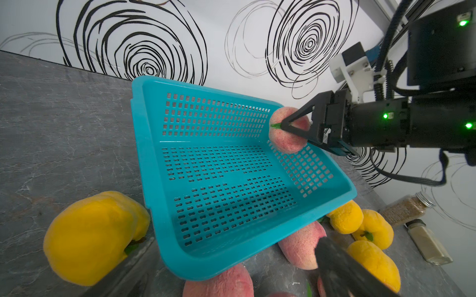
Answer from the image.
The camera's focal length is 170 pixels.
Which direction, right or left, would the pink peach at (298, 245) travel in this view if relocated farther from the gripper on the same side?
a: left b: right
Answer: b
Which gripper side, left or right, should face the pink peach for a sideways push, as the camera sees it?
a: left b: right
Answer: b
